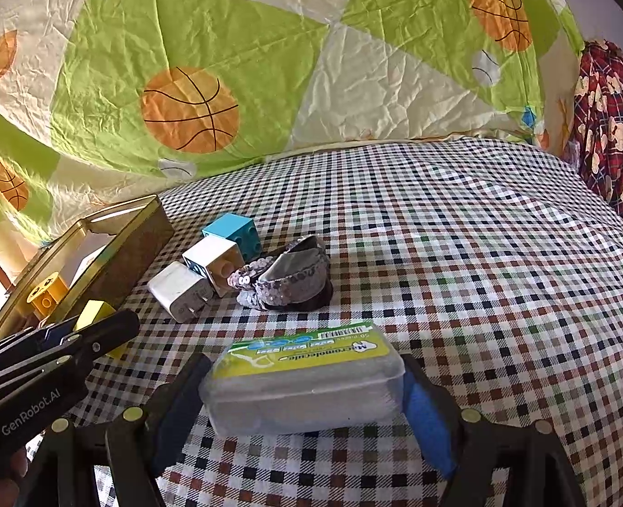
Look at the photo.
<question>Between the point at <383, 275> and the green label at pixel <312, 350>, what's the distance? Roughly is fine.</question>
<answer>They're about 10cm apart.</answer>
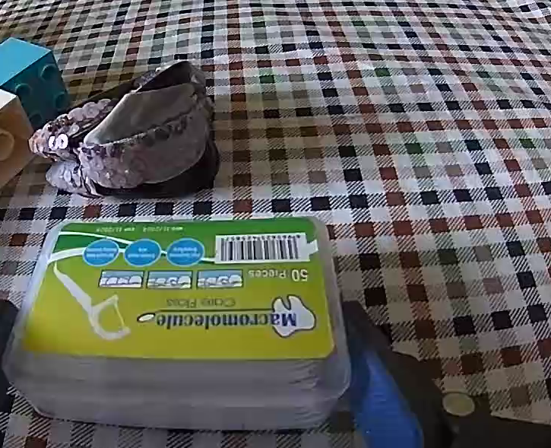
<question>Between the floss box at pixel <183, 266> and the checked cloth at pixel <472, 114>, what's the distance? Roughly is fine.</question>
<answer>They're about 14cm apart.</answer>
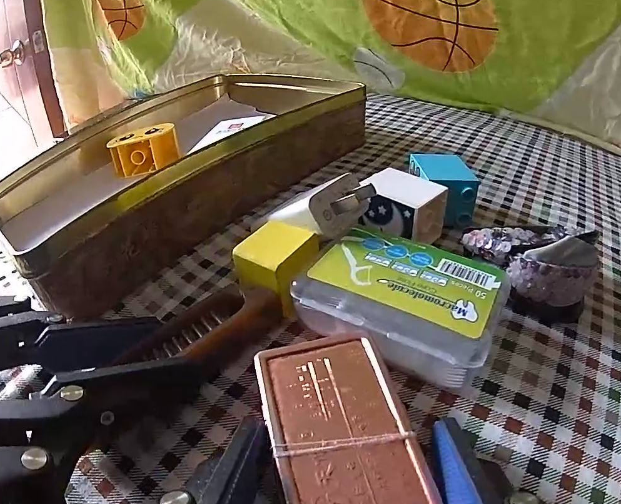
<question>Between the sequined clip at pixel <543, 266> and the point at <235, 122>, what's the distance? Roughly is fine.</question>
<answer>They're about 25cm apart.</answer>
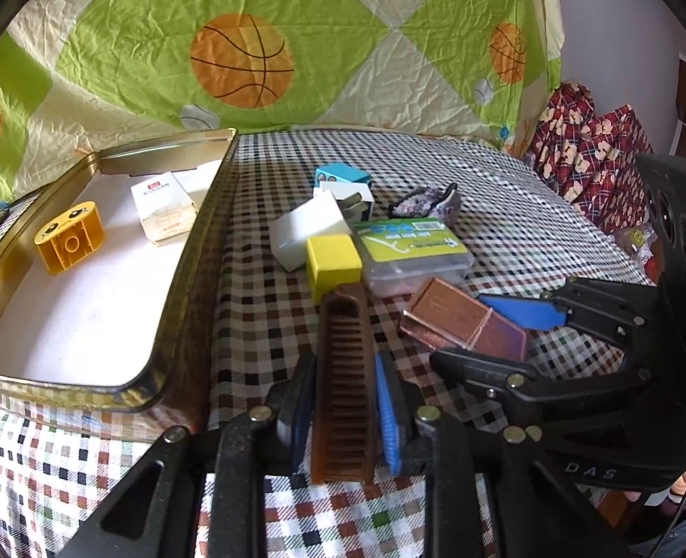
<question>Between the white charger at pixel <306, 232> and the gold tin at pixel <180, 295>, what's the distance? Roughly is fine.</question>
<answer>They're about 8cm apart.</answer>
